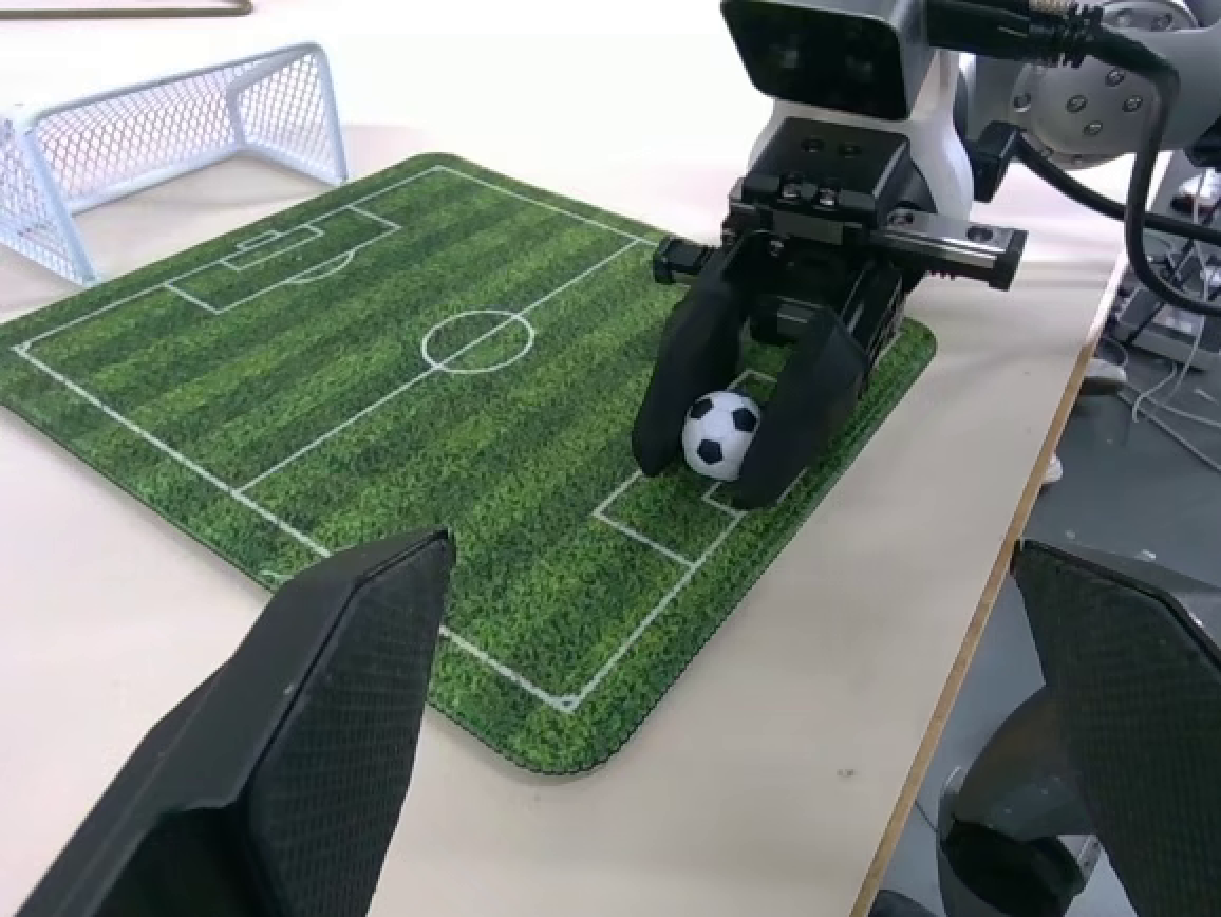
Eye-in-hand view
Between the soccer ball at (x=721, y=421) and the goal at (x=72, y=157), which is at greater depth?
The goal.

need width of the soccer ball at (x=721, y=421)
16 mm.

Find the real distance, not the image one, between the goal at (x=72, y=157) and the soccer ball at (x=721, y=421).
243 mm.

